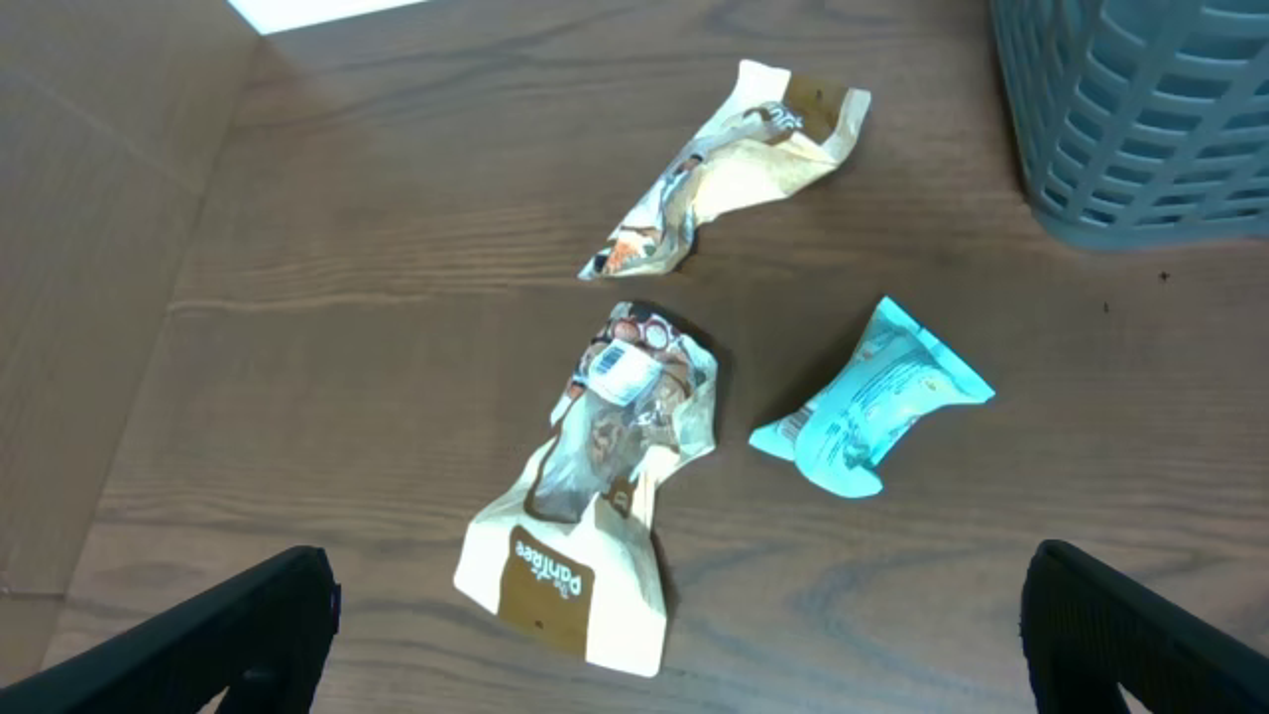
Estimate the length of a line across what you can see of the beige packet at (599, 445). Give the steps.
Physical span ≈ 22.0 cm
Opposite edges: (551, 643), (635, 304)
Span in pixels = √((635 − 551)² + (643 − 304)²) = 349 px
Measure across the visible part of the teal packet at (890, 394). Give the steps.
Physical span ≈ 11.4 cm
Opposite edges: (809, 478), (941, 343)
Span in pixels = √((941 − 809)² + (478 − 343)²) = 189 px
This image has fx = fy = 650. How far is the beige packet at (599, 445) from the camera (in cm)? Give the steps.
Depth = focal length × physical span / span in pixels = 650 × 22.0 / 349 = 41.0 cm
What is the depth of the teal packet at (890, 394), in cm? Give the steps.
Depth = focal length × physical span / span in pixels = 650 × 11.4 / 189 = 39.2 cm
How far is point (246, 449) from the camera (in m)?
0.521
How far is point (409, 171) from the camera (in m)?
0.584
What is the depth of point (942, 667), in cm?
34.5
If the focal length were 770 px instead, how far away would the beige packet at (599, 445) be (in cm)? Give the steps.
Depth = focal length × physical span / span in pixels = 770 × 22.0 / 349 = 48.5 cm
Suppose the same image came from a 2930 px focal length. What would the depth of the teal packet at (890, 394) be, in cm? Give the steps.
Depth = focal length × physical span / span in pixels = 2930 × 11.4 / 189 = 176.7 cm
